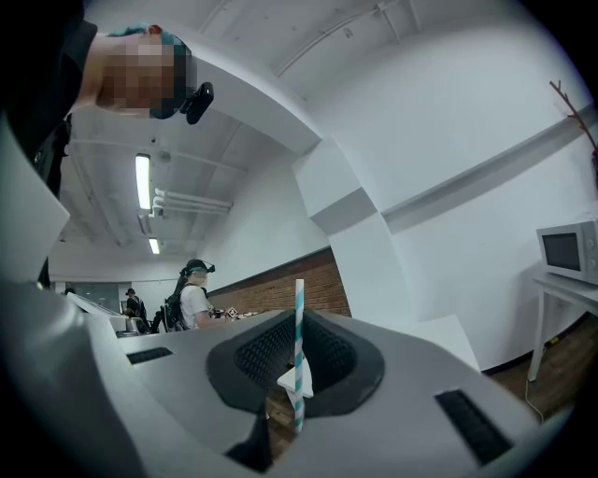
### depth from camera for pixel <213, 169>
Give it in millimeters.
Depth: 1875 mm.

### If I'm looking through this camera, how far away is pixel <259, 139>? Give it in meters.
The camera is 1.687 m from pixel <259, 139>.

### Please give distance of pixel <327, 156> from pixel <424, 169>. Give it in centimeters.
Straight line: 62.0 cm.

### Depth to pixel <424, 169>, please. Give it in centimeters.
About 62.1 cm.

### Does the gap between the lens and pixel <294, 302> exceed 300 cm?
No.

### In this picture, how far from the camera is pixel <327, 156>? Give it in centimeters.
Maybe 87.3 cm.

